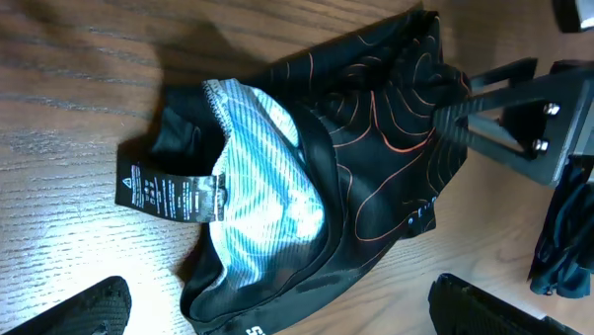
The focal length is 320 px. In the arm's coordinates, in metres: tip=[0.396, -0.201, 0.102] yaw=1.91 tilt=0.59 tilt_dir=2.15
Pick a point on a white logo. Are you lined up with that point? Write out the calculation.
White logo: pixel (255, 332)
Where the gripper would land: (200, 211)
Offset right in the picture ≈ 0.032 m
Offset up in the picture ≈ -0.095 m
Picture right, in the arm's axes = (cos(yaw), sin(yaw)) = (cos(1.91), sin(1.91)) = (-0.333, 0.943)
Picture up, in the arm's axes = (-sin(yaw), cos(yaw)) = (-0.943, -0.333)
Move = offset right · picture right + offset up · picture up = 0.032 · (-0.333, 0.943) + (-0.095) · (-0.943, -0.333) = (0.079, 0.062) m
Target = tip + move = (0.396, -0.201) + (0.079, 0.062) = (0.475, -0.139) m
Distance to move = √(0.079² + 0.062²) = 0.100 m
Lined up (within 0.02 m)? 0.100 ≥ 0.02, so no
